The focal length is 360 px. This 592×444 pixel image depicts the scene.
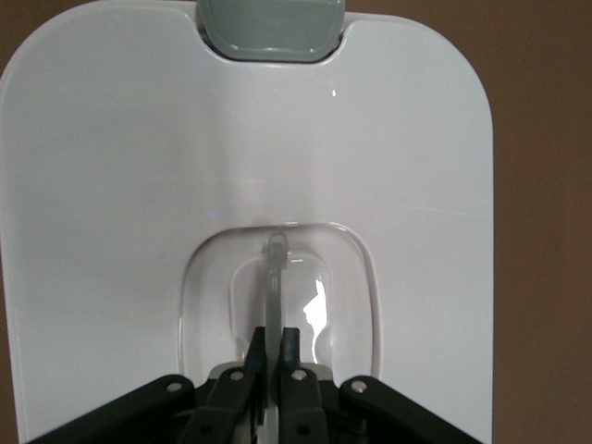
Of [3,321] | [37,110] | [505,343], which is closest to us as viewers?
[37,110]

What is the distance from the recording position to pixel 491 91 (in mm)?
354

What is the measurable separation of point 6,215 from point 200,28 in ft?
0.368

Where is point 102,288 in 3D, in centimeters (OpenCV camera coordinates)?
(-8.7, 2.7, 15.7)

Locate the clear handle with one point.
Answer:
(276, 268)

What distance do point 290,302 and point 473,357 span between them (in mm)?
109

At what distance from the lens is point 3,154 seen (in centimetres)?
14.4

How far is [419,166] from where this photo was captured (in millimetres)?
179

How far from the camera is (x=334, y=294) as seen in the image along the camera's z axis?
0.589ft

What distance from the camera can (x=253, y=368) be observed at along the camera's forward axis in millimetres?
126

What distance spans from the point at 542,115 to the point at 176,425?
16.82 inches

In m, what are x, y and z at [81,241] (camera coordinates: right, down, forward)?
(-0.094, 0.007, 0.154)

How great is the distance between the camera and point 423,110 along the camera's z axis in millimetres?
176

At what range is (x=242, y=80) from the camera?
0.517 feet

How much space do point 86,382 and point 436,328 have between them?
0.173 meters

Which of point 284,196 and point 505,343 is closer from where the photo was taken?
point 284,196

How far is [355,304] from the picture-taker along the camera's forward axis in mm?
182

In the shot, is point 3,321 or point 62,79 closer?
point 62,79
